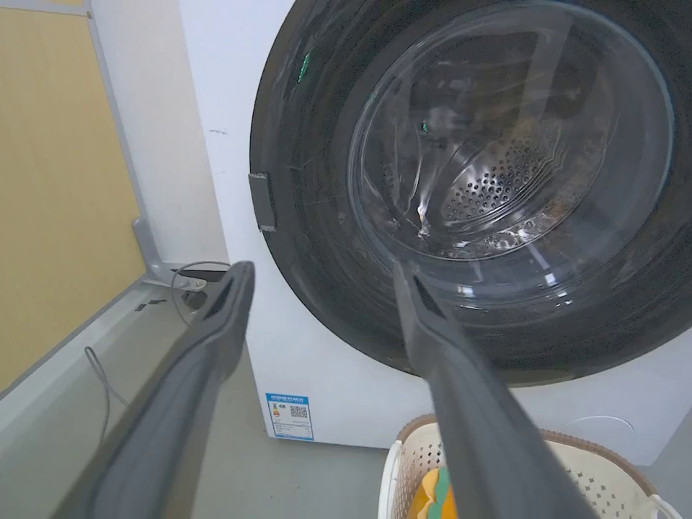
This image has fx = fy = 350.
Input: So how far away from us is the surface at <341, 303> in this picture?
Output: 42 centimetres, roughly.
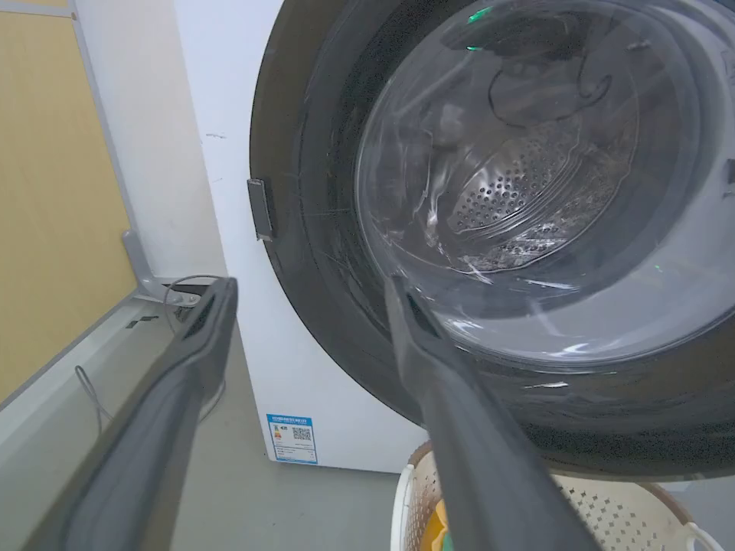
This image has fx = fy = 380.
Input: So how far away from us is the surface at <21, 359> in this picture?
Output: 69 centimetres, roughly.
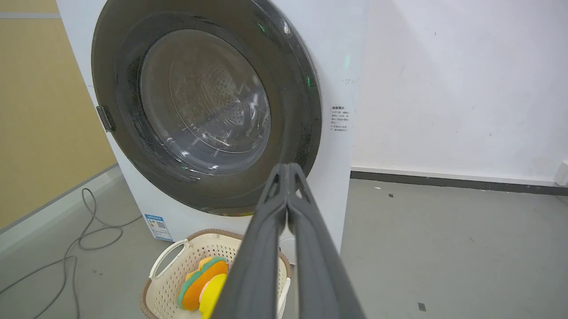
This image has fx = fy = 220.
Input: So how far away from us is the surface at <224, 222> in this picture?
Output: 60 centimetres, roughly.
